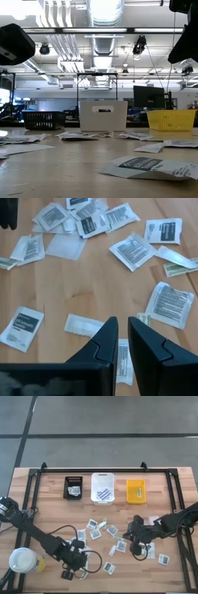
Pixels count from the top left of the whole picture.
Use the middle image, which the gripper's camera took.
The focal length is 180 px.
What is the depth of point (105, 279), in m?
0.267
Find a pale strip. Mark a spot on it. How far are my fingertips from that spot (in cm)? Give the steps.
Where the fingertips would meet: pixel (126, 326), depth ≈ 10.9 cm
Pale strip: pixel (124, 357), depth ≈ 21.6 cm
Ahead = object depth − fingertip depth = 21.6 − 10.9 = 10.7 cm
Right of the fingertips ≈ 0.8 cm
Down from the fingertips ≈ 5.6 cm
Distance = √(ahead² + right² + down²) = √(10.7² + 0.8² + 5.6²) = 12.1 cm
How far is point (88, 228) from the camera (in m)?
0.314
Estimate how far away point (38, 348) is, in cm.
23.9
